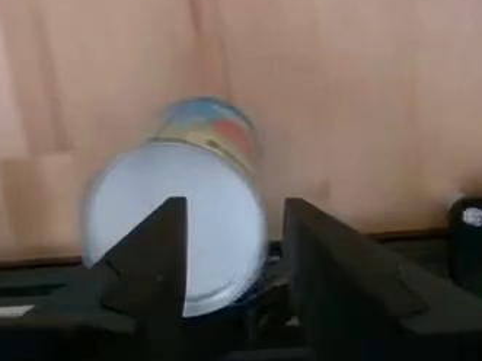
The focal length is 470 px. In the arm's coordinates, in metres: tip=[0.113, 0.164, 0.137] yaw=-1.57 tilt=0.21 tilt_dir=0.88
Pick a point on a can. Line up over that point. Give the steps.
Can: pixel (192, 163)
Where the gripper would land: (261, 104)
Error right in the picture ~ -0.021 m
Error up in the picture ~ -0.005 m
Picture right, in the arm's axes = (cos(yaw), sin(yaw)) = (cos(-1.57), sin(-1.57)) = (0.001, -1.000)
Picture up, in the arm's axes = (-sin(yaw), cos(yaw)) = (1.000, 0.001)
Move = error right * picture right + error up * picture up = -0.021 * (0.001, -1.000) + (-0.005) * (1.000, 0.001) = (-0.005, 0.021) m
Goal = tip + move = (0.113, 0.164) + (-0.005, 0.021) = (0.108, 0.185) m
Length of the move = sqrt((-0.005)**2 + 0.021**2) = 0.022 m
Lined up to begin with (within 0.02 m)? 0.022 >= 0.02, so no
